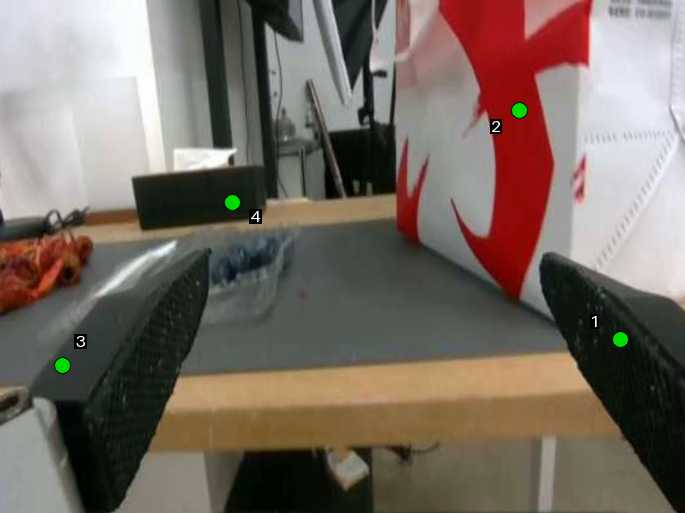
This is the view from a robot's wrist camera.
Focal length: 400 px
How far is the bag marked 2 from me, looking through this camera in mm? 283 mm
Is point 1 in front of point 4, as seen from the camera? yes
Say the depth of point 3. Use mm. 73 mm
